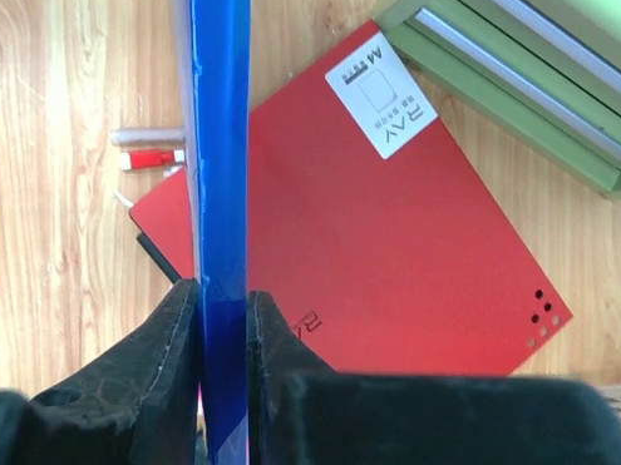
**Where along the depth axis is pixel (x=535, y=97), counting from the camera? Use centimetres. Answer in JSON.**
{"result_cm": 41.6}

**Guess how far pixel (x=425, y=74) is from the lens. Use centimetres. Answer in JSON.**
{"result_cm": 46.2}

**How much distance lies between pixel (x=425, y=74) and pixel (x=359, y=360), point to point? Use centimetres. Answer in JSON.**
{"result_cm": 24.2}

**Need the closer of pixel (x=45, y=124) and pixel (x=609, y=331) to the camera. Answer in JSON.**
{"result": "pixel (x=45, y=124)"}

